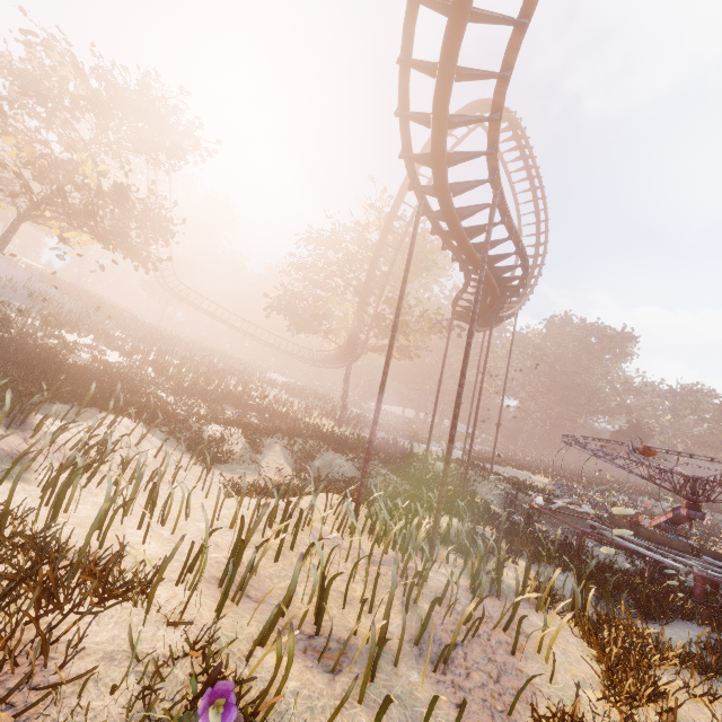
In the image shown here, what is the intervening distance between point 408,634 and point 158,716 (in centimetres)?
377

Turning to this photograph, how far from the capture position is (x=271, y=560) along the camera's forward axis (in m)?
6.29

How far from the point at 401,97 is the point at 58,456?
11659mm

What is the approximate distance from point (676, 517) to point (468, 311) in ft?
41.8

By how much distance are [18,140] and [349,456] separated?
20.5 meters

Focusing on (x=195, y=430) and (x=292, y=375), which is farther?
(x=292, y=375)

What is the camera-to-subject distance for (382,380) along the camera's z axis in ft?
32.2

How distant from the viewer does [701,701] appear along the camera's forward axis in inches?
214

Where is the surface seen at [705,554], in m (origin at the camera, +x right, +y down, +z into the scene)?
(11.64, 6.53, 12.19)

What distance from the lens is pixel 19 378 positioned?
37.4ft

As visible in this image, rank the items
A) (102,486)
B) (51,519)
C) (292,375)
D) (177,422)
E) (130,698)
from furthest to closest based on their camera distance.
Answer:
(292,375) > (177,422) > (102,486) > (51,519) > (130,698)

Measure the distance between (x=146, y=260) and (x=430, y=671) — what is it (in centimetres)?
2453

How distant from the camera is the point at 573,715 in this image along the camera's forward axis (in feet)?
16.0

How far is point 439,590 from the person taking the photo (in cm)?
677

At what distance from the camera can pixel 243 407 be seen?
22594 millimetres

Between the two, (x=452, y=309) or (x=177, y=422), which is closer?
(x=177, y=422)

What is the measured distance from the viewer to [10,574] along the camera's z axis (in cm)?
384

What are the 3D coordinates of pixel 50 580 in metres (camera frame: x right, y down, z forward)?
(-3.10, 2.19, 3.60)

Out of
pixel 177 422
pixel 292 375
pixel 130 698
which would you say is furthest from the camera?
pixel 292 375

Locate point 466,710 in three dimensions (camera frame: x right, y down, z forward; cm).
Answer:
(129, 426, 440)

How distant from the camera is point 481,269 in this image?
9125mm

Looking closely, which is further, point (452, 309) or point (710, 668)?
point (452, 309)

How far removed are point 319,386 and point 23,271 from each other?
39816 mm
